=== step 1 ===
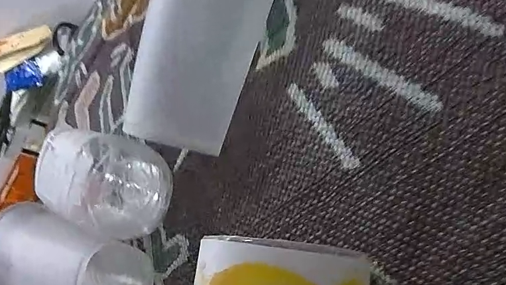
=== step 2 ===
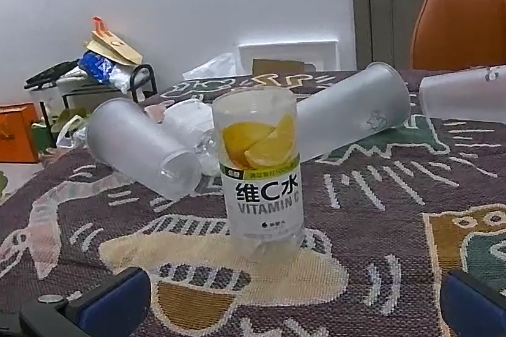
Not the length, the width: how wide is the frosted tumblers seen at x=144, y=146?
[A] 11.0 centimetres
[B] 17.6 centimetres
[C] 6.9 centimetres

[C]

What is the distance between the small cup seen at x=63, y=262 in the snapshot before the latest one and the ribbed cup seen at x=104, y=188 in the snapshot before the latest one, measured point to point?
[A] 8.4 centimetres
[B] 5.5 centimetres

[B]

